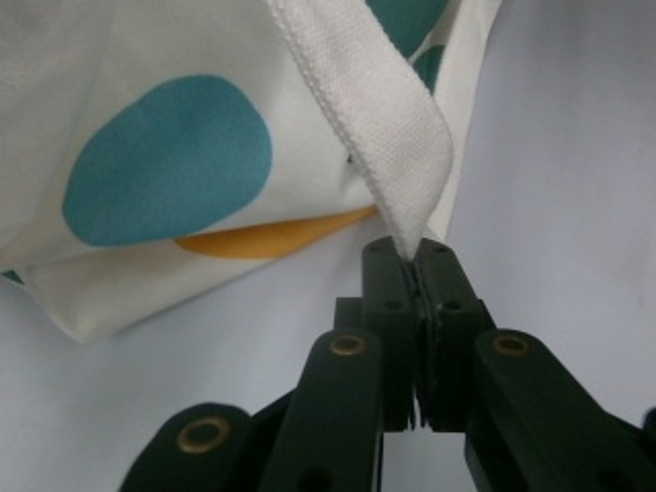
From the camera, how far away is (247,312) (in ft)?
0.634

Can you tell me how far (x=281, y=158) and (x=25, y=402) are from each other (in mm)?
132

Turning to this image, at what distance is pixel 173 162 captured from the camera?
0.146m

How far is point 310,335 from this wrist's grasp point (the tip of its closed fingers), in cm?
9.0

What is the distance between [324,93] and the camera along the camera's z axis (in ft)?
0.264

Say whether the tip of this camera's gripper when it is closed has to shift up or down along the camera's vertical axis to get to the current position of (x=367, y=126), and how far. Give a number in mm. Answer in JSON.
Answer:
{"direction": "up", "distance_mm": 30}

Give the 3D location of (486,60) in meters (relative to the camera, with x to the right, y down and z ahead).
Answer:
(0.095, -0.111, 0.259)

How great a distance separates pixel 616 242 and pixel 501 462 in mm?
207

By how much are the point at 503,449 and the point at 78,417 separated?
6.50 inches

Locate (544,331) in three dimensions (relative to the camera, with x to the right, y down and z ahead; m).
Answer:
(0.103, 0.040, 0.203)

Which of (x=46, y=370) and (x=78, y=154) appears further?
(x=46, y=370)

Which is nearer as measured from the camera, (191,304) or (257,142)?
(257,142)

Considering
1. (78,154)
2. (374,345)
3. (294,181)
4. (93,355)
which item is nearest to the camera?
(374,345)

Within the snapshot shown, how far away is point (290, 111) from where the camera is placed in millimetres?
154

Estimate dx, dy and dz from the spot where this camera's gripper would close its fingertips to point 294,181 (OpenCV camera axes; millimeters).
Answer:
(-30, -31, 48)

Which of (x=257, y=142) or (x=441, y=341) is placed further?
(x=257, y=142)

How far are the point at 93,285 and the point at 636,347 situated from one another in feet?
0.796

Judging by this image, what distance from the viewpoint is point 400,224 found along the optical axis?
0.094 metres

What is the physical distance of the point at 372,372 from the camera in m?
0.065

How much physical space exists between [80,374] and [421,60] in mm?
211

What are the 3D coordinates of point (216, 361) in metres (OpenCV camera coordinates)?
(-0.045, 0.047, 0.185)

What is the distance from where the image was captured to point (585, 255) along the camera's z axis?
0.220 metres

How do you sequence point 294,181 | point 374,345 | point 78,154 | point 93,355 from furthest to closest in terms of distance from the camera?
point 93,355 → point 294,181 → point 78,154 → point 374,345

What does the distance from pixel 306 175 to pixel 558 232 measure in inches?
5.62

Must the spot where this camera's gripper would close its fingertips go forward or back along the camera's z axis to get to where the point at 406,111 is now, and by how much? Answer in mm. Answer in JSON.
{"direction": "back", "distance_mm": 24}

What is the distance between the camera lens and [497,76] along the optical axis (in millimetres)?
255

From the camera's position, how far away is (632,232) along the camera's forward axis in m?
0.228
